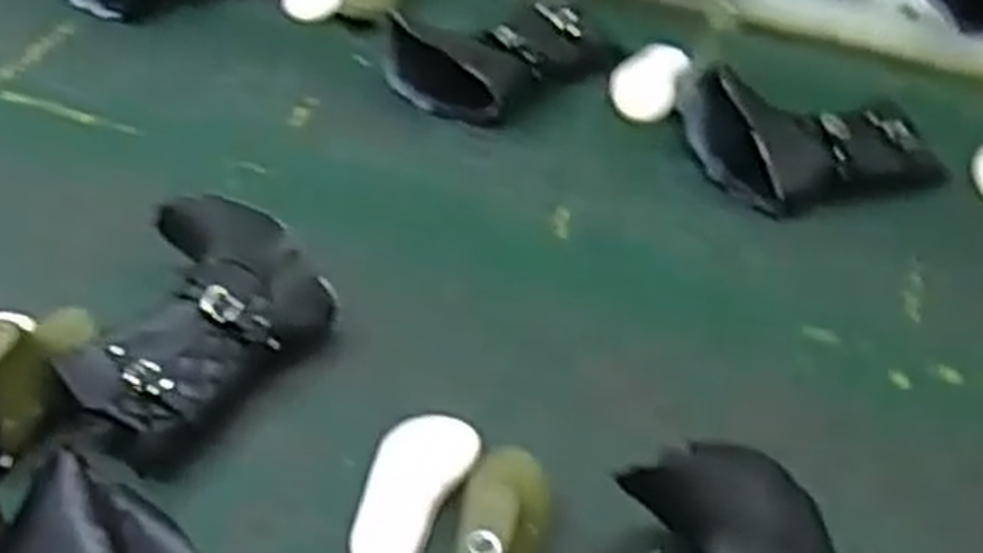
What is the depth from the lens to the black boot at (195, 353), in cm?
74.4
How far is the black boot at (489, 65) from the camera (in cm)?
102.4
